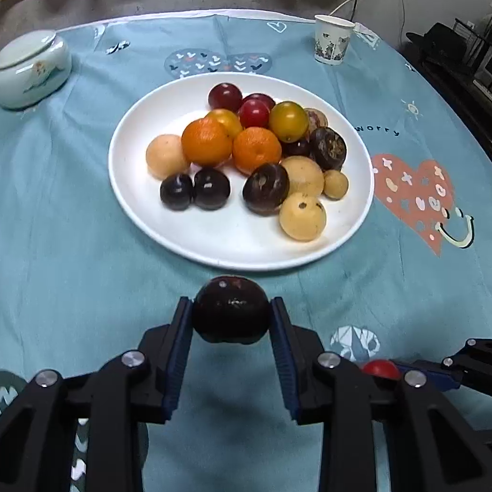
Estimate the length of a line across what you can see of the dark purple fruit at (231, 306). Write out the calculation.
Real span ~ 2.8 cm
Opposite edges: (230, 343), (233, 276)
Apparent span = sqrt((233 - 230)**2 + (343 - 276)**2) = 67 px
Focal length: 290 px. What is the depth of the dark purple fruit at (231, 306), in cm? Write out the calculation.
Depth = focal length * real span / apparent span = 290 * 2.8 / 67 = 12.1 cm
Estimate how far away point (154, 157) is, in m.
0.247
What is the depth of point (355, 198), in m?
0.253
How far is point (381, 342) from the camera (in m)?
0.209
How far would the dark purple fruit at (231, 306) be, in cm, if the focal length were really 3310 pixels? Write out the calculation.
Depth = focal length * real span / apparent span = 3310 * 2.8 / 67 = 138.3 cm
